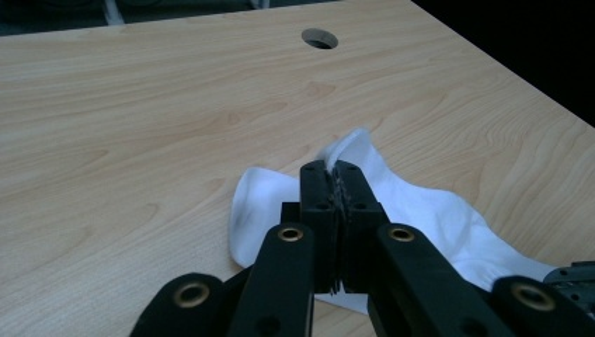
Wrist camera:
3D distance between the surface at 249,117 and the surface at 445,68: 0.292 m
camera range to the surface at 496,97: 0.394 m
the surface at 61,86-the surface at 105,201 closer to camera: the surface at 105,201
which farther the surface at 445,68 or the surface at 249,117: the surface at 445,68
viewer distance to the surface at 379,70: 0.379 m
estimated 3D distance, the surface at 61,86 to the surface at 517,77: 0.557 m
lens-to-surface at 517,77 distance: 0.438 m
